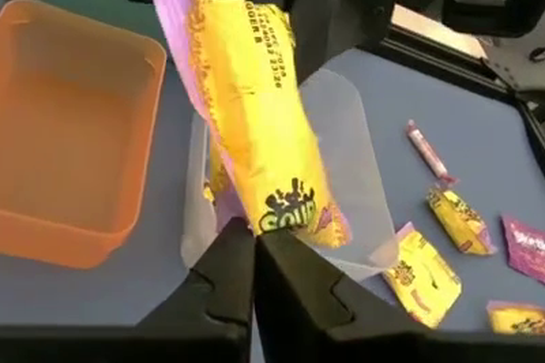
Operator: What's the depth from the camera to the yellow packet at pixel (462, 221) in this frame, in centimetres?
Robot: Approx. 43.8 centimetres.
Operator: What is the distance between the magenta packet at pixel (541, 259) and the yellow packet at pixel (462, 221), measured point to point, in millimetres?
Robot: Approx. 127 millimetres.
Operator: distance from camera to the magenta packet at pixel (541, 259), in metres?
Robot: Approx. 0.478 metres.
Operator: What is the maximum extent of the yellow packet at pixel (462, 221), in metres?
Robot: Approx. 0.076 metres.
